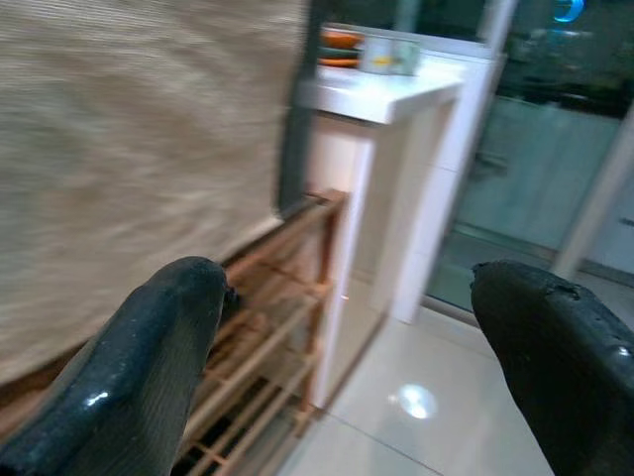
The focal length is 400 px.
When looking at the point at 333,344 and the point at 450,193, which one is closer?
the point at 333,344

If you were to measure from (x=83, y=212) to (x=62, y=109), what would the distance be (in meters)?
0.067

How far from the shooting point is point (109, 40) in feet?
0.799

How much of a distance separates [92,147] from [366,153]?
1.464ft

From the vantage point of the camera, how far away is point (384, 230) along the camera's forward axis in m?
0.878

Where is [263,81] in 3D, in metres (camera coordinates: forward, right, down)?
(0.380, -0.051, -0.142)

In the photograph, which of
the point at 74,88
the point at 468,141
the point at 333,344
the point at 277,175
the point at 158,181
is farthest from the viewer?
the point at 468,141

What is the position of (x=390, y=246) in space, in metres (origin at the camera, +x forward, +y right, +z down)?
(0.969, 0.179, 0.034)

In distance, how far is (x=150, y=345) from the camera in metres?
0.063

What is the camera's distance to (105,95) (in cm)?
25.1

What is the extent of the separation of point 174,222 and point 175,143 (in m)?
0.067

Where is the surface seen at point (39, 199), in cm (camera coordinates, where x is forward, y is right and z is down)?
(23.9, -16.6, -1.9)

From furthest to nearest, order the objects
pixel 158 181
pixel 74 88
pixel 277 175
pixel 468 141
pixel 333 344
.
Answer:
1. pixel 468 141
2. pixel 333 344
3. pixel 277 175
4. pixel 158 181
5. pixel 74 88

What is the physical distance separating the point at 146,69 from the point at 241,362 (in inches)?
17.45

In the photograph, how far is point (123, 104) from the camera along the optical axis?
26.3 cm

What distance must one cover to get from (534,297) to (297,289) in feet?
2.145

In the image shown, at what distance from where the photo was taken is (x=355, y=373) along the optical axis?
107.5cm

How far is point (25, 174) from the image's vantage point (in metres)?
0.228

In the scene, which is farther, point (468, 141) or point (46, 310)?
point (468, 141)

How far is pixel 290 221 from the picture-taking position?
1.820 feet

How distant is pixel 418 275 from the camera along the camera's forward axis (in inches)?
47.26

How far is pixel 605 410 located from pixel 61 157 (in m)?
0.277

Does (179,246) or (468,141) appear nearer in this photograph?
(179,246)
